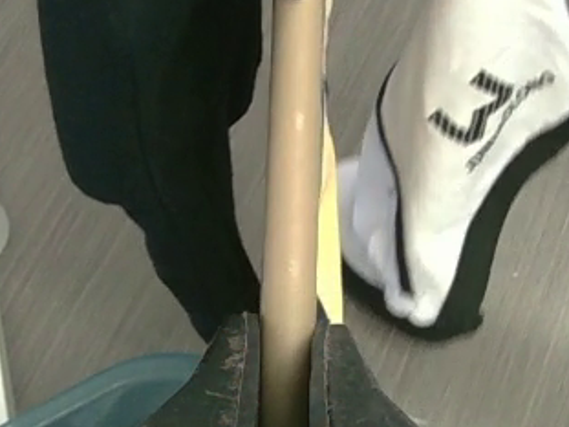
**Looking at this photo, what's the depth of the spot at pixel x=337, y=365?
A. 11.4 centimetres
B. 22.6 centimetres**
A

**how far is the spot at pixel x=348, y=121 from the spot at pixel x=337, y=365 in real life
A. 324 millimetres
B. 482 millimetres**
B

